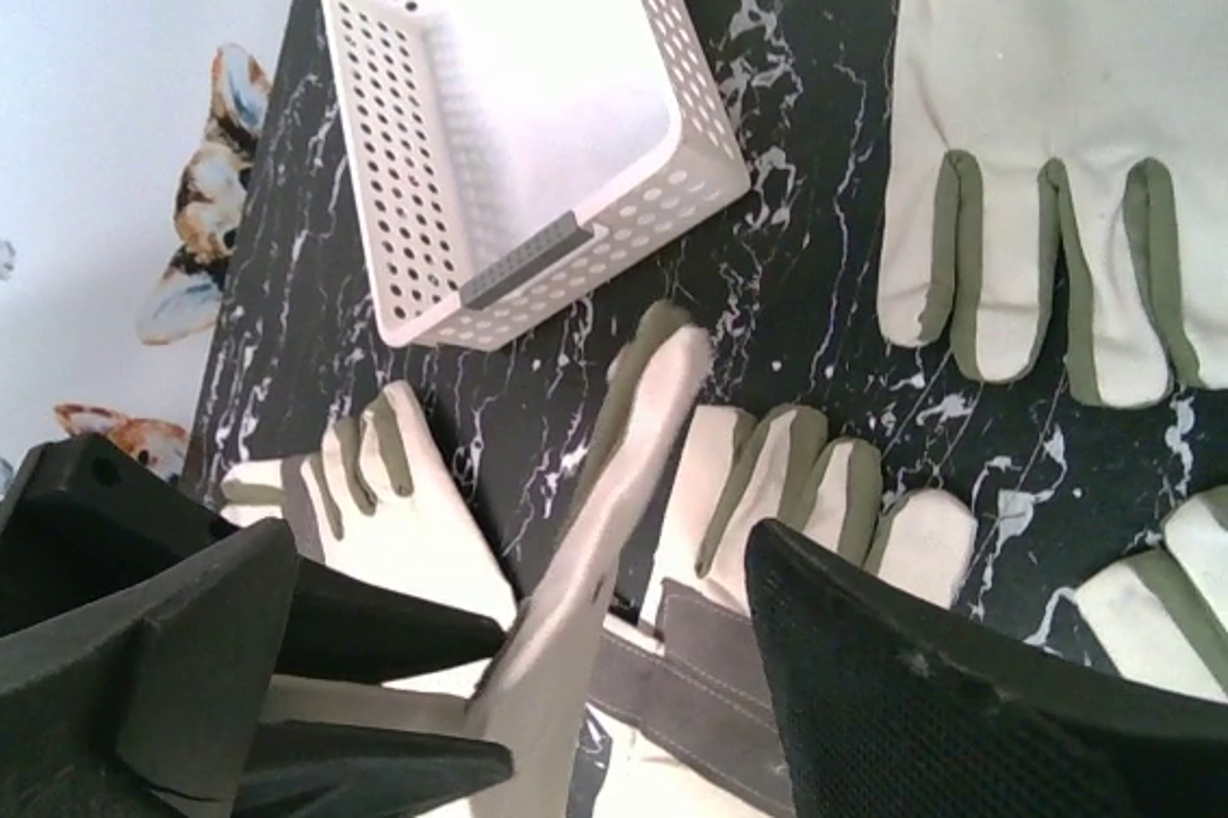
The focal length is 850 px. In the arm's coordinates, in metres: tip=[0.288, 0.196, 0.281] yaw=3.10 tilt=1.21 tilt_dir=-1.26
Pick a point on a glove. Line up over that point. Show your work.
Glove: pixel (1062, 111)
Going straight down, the gripper lands at: (970, 576)
Gap right in the image ≈ 0.054 m
Gap up in the image ≈ 0.176 m
Image right, in the arm's axes = (cos(yaw), sin(yaw)) = (cos(3.10), sin(3.10)) = (-0.999, 0.042)
Image up, in the arm's axes = (-sin(yaw), cos(yaw)) = (-0.042, -0.999)
Move = gap right × image right + gap up × image up = 0.054 × (-0.999, 0.042) + 0.176 × (-0.042, -0.999) = (-0.061, -0.174) m
New position = tip + move = (0.288, 0.196) + (-0.061, -0.174) = (0.227, 0.022) m
Distance to move = √((-0.061)² + (-0.174)²) = 0.184 m
Lined up before moving (within 0.02 m)? 0.184 ≥ 0.02, so no
